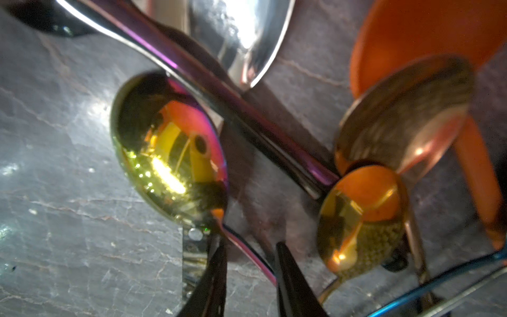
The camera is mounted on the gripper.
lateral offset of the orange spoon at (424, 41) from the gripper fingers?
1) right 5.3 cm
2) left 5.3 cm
1) right 5.3 cm
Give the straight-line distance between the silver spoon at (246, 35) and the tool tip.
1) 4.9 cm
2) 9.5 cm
2) 9.5 cm
